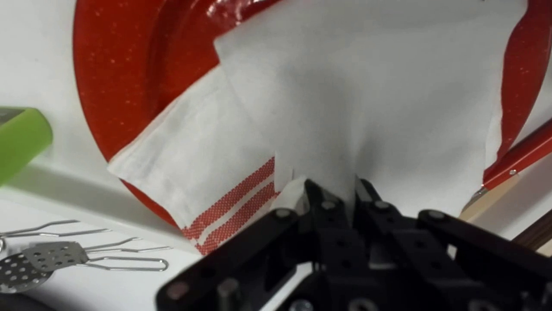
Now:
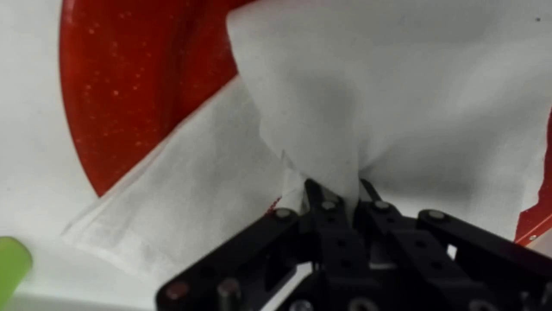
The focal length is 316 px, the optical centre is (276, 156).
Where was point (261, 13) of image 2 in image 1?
out of view
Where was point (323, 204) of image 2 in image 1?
on the gripper
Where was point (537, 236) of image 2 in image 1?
[519, 170]
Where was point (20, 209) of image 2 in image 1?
[46, 82]
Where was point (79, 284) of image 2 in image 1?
[91, 167]
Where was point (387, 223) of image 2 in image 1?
on the gripper
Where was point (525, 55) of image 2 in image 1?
out of view
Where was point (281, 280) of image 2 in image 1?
on the gripper
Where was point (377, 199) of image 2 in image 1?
on the gripper
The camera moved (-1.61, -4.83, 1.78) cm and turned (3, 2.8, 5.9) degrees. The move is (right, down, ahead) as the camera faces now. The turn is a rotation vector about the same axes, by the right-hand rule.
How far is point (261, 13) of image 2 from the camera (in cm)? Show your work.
In image 1: out of view, so can't triangulate
Estimated depth ≈ 14.1 cm
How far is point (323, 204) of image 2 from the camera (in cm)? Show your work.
In image 1: it moves with the camera, so can't triangulate
Estimated depth ≈ 13.1 cm
